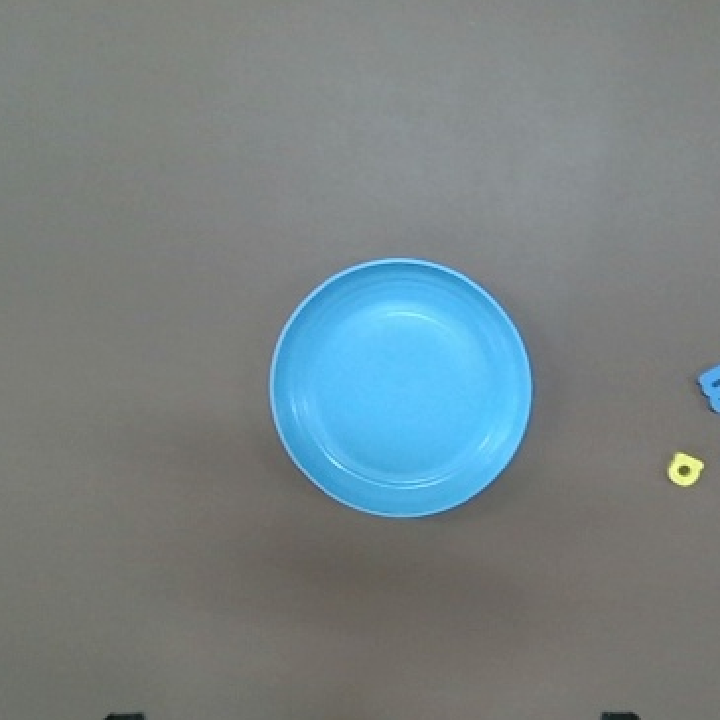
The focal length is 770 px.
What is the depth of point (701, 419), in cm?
60.4
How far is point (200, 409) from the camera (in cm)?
61.0
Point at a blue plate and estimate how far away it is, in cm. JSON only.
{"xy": [399, 381], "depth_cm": 59.6}
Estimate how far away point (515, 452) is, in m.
0.61
